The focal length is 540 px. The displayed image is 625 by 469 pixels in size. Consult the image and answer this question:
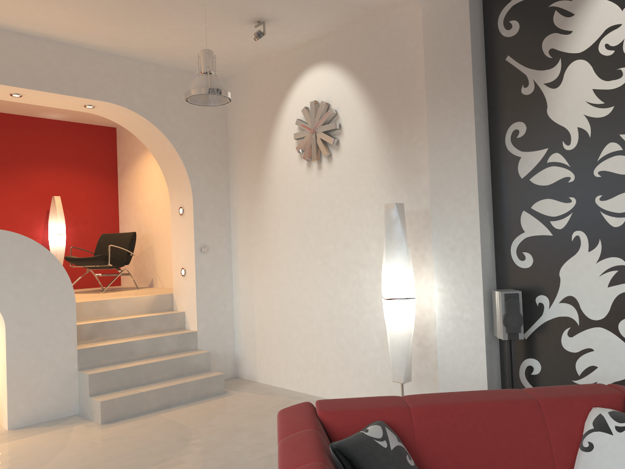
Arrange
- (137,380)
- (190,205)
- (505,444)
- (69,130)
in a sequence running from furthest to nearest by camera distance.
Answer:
(69,130)
(190,205)
(137,380)
(505,444)

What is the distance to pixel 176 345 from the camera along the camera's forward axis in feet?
19.0

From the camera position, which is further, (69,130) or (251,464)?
(69,130)

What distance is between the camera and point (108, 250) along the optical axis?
23.0ft

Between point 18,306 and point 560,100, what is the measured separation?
4.66 metres

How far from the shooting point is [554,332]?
367cm

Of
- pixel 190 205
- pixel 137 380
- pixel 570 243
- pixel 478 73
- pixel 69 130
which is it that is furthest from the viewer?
pixel 69 130

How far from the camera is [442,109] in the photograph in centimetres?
406

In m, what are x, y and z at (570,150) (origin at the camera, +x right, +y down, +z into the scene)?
(1.71, -0.56, 3.59)

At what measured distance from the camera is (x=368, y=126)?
4836mm

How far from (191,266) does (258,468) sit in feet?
9.46

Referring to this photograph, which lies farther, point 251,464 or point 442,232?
point 442,232

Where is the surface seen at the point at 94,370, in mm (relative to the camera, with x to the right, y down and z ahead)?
(-2038, 1272, 5069)

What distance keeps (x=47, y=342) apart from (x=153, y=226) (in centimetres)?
302

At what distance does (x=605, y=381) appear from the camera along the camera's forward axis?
11.3 ft

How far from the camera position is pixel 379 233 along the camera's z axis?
476 cm

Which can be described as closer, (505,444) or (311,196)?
(505,444)

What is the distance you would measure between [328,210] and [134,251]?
412 cm

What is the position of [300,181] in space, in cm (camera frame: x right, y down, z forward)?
(-12, -54, 549)

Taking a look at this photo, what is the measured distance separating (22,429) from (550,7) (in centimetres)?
533

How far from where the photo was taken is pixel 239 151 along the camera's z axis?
623 cm

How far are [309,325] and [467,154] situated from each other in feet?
7.92

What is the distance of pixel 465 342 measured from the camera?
155 inches
